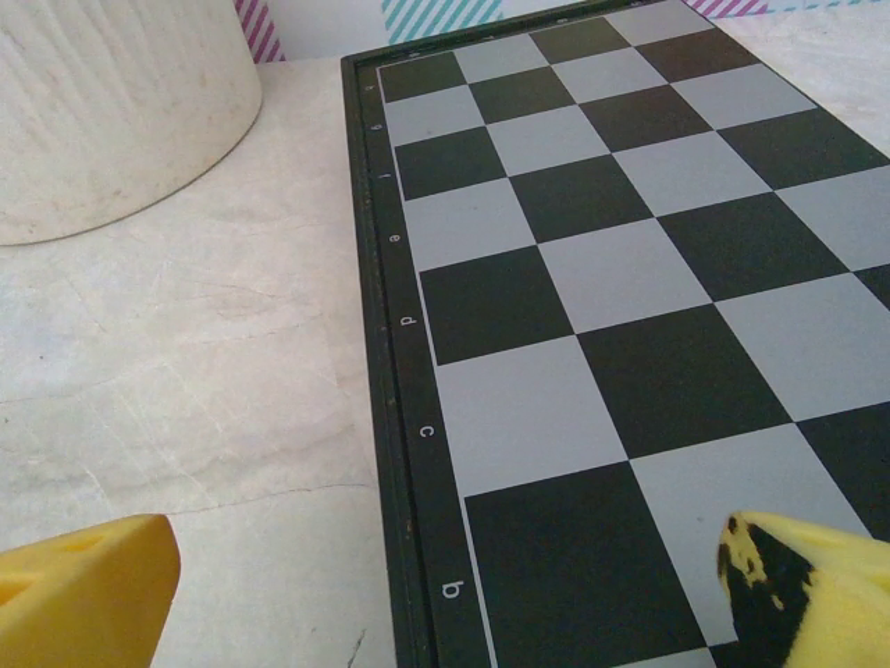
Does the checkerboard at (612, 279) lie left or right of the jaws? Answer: right
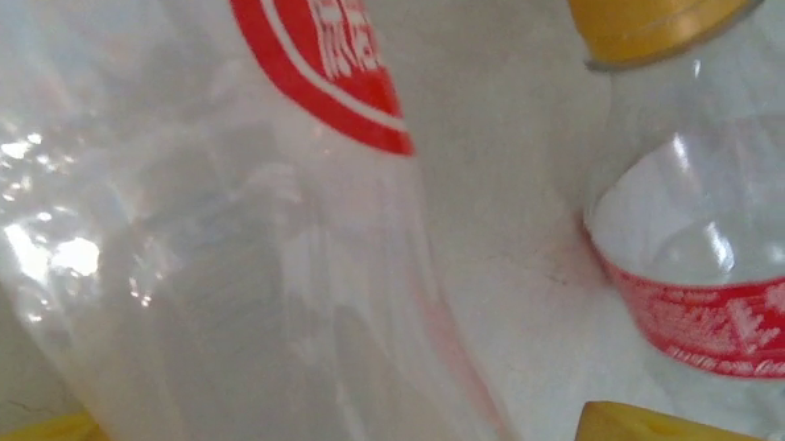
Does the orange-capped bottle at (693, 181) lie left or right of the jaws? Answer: right
